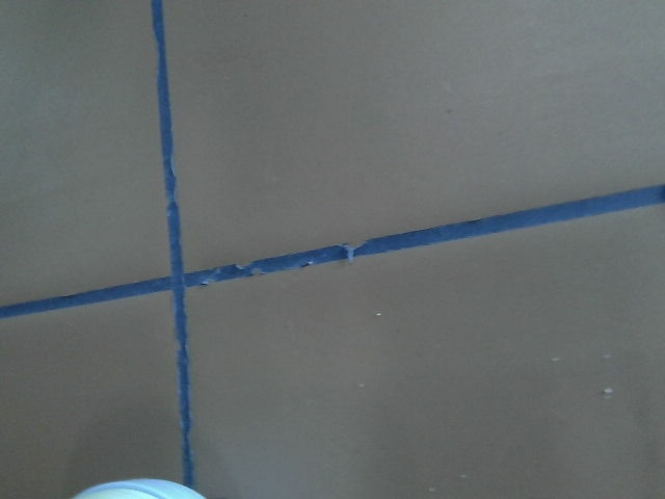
What's the camera depth reading for pixel column 270, row 439 in cm? -> Looks like 31.0 centimeters.
Estimate depth: pixel column 561, row 425. Report lengths in cm. -> 26.3 centimeters.
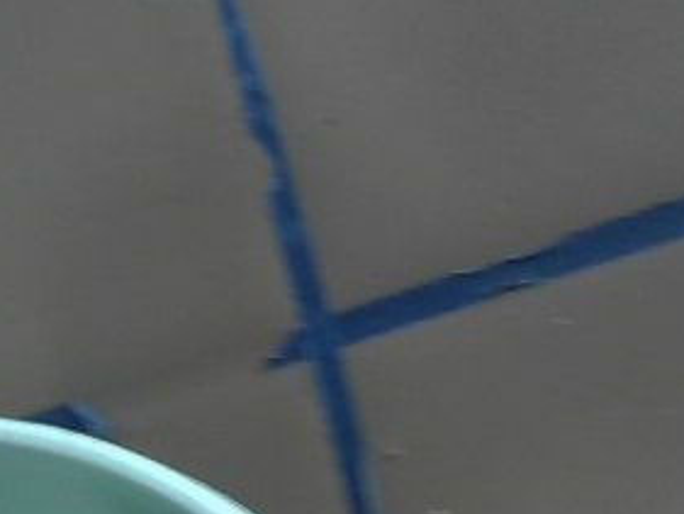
What's the camera depth reading for pixel column 648, row 291 in cm? -> Looks like 28.2 centimeters.
Estimate depth: pixel column 512, row 405. Report lengths in cm. -> 29.5 centimeters.
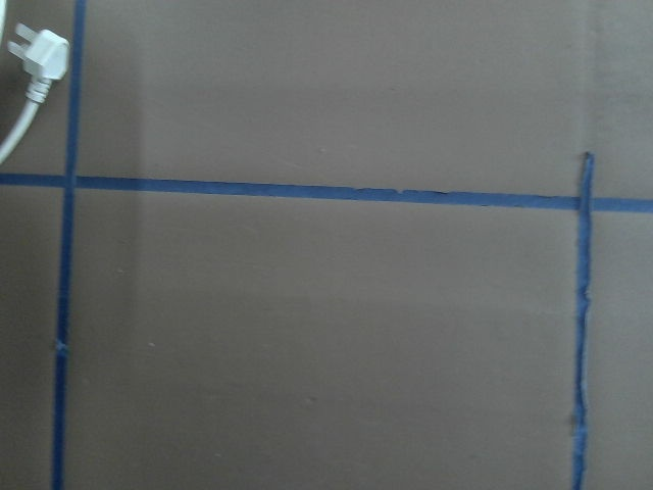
What's the camera depth reading for pixel column 596, row 443 in cm? -> Looks like 34.0 centimeters.
Estimate depth: pixel column 380, row 451. Report lengths in cm. -> 35.6 centimeters.
